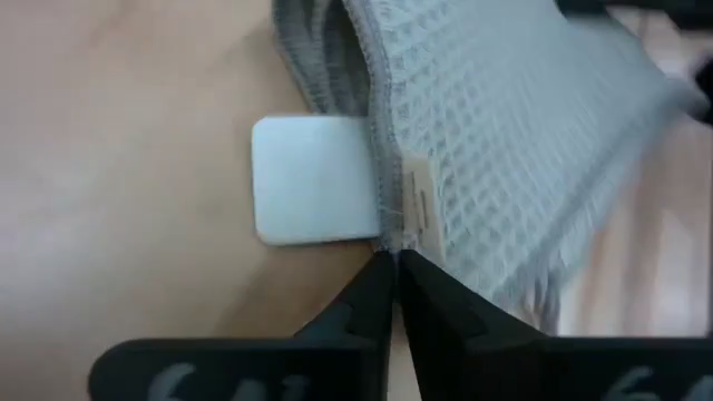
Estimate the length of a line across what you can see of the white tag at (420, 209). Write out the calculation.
Real size ≈ 1.0 cm
Edge pixels: (403, 212), (435, 208)
Size in the image = √((435 - 403)² + (212 - 208)²) = 32 px
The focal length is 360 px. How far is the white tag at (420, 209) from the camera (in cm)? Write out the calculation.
Depth = focal length × real size / size in the image = 360 × 1.0 / 32 = 11.2 cm
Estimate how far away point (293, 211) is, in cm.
10.1
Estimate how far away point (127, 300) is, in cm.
8.0
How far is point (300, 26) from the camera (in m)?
0.113
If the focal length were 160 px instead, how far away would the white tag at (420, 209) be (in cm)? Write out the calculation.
Depth = focal length × real size / size in the image = 160 × 1.0 / 32 = 5.0 cm
